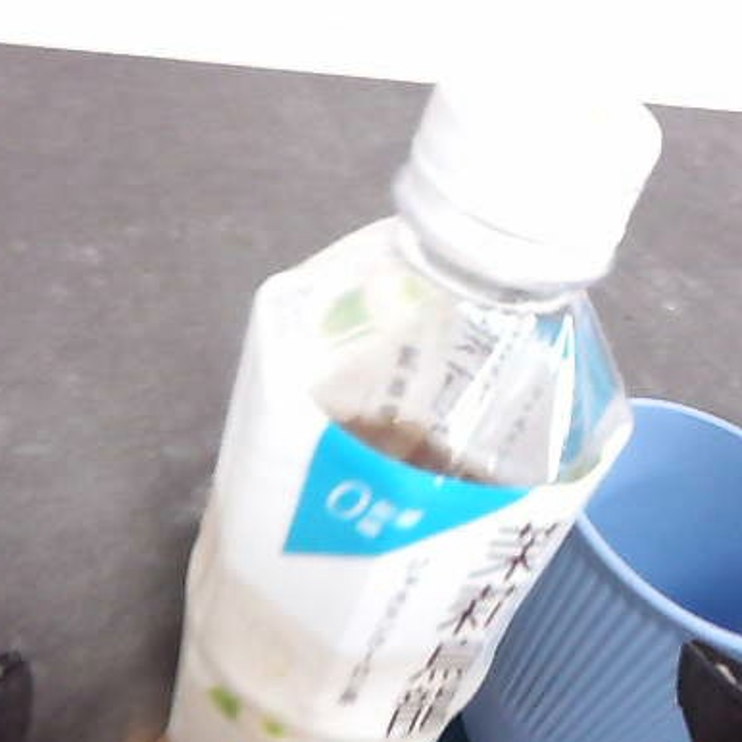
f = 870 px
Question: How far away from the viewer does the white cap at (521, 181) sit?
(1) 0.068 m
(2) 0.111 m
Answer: 2

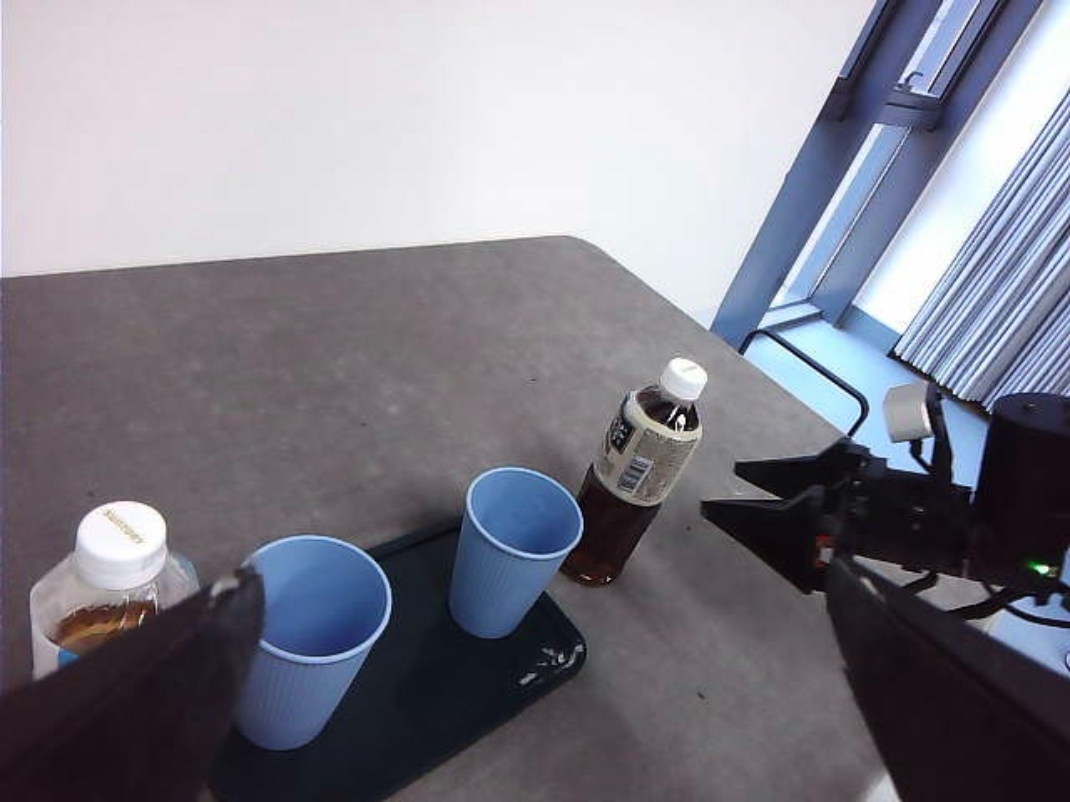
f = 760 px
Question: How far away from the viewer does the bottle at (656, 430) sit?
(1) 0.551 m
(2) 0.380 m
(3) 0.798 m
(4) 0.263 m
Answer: 1

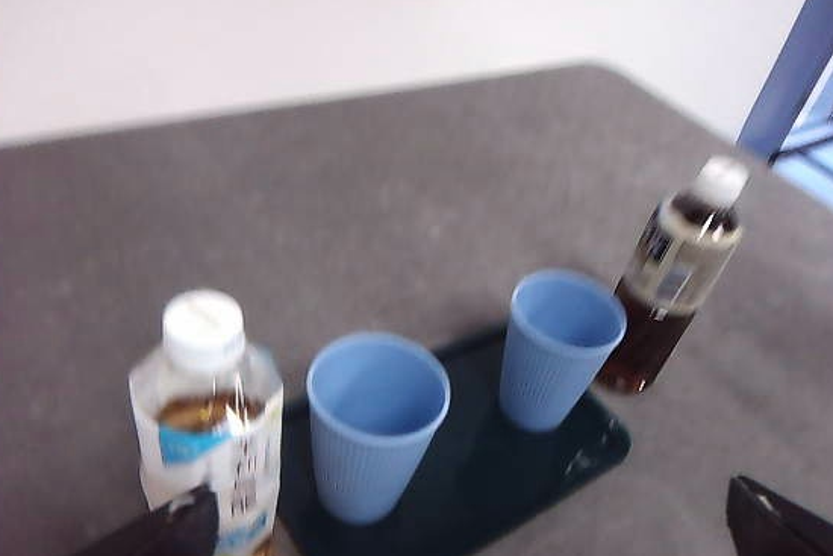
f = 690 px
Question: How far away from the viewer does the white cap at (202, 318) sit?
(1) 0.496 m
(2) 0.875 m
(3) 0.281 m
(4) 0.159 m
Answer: 3

